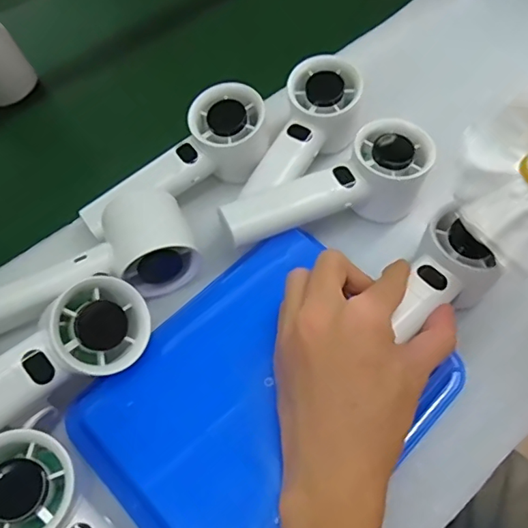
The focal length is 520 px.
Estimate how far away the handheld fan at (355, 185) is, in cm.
37.8
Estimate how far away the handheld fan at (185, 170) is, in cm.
40.2
